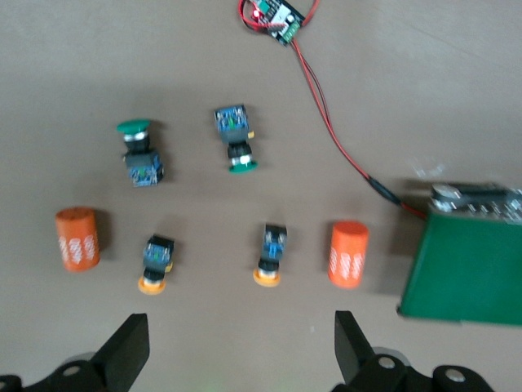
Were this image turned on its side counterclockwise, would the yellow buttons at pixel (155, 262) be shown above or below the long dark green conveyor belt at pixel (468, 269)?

below

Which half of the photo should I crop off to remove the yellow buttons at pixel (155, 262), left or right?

left

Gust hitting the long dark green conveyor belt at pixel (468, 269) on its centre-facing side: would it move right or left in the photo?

right

